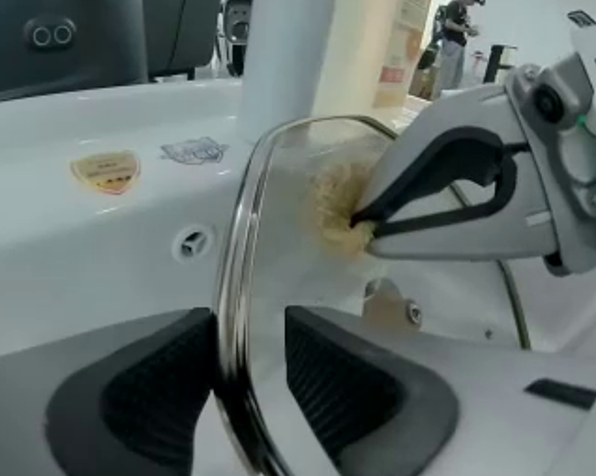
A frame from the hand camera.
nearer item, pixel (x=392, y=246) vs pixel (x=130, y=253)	Pixel (x=130, y=253).
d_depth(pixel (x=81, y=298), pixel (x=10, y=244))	33 millimeters.
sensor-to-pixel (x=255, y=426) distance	102 millimeters.
